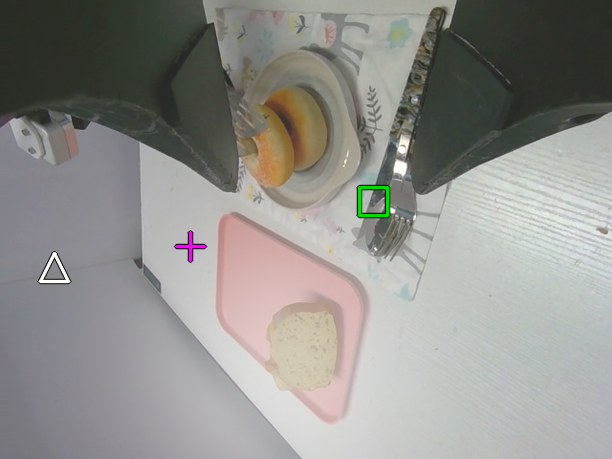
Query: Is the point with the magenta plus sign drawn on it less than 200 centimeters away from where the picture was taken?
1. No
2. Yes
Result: 2. Yes
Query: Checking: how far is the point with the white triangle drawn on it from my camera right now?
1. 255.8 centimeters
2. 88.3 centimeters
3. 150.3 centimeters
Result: 2. 88.3 centimeters
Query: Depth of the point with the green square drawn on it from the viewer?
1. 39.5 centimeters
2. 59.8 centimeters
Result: 1. 39.5 centimeters
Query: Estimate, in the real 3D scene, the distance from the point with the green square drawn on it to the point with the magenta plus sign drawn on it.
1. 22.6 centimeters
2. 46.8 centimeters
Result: 2. 46.8 centimeters
